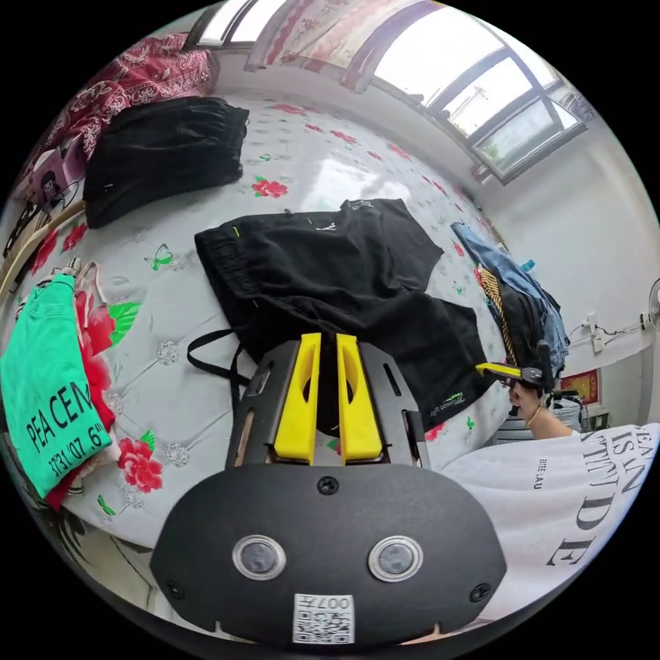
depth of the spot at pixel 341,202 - 39 centimetres
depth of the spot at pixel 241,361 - 22 centimetres
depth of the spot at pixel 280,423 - 7 centimetres
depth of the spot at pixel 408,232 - 47 centimetres
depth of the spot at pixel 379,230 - 39 centimetres
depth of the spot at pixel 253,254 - 25 centimetres
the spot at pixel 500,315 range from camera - 57 centimetres
